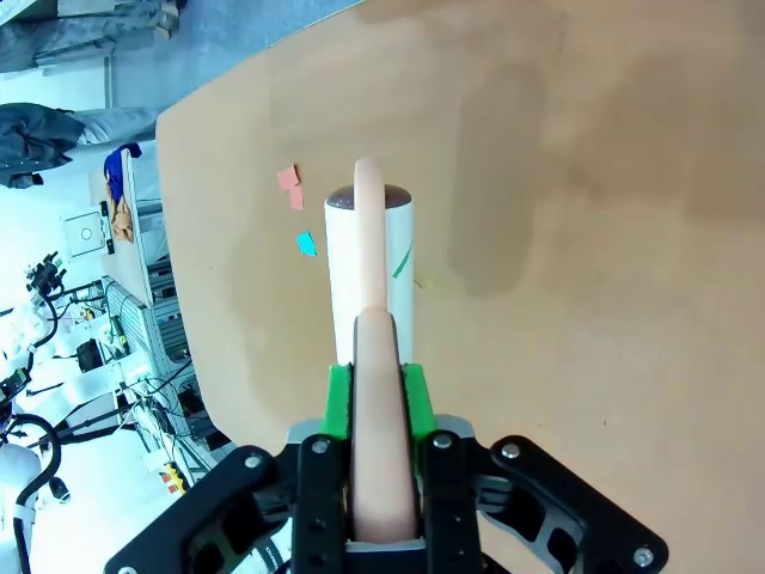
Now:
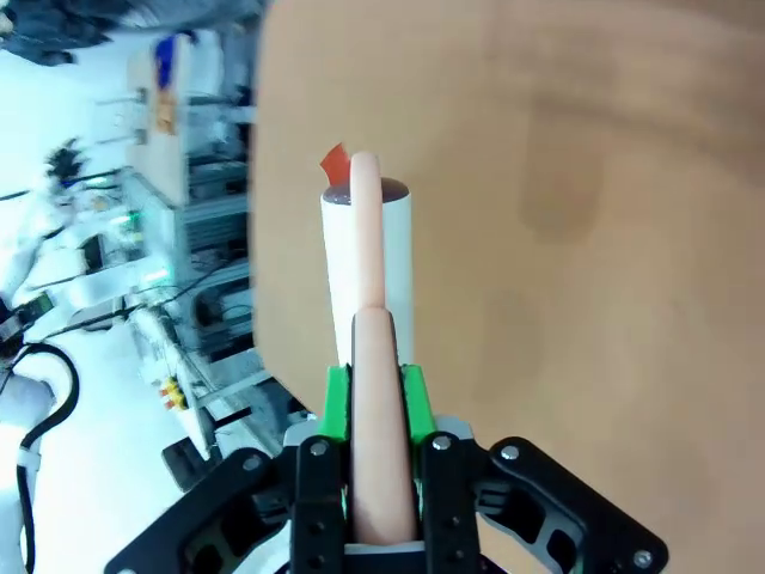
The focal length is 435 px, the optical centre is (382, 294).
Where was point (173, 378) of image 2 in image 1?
[173, 464]
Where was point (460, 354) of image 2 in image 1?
[306, 367]
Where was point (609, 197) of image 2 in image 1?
hidden
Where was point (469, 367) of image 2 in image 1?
[314, 377]
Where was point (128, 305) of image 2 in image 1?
[128, 402]
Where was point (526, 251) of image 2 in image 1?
[314, 269]
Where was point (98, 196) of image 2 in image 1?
[86, 309]
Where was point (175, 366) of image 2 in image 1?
[172, 452]
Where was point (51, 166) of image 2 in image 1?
[30, 280]
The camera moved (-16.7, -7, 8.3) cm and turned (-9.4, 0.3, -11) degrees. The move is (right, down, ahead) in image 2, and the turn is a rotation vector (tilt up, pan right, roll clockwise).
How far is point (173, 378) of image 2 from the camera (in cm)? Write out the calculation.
Match in image 1: (173, 464)
Lens distortion: too large to triangulate
Depth by eye ≈ 178.0 cm
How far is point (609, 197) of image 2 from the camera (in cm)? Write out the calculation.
Match in image 1: hidden, so can't triangulate
Depth by eye ≈ 25.9 cm
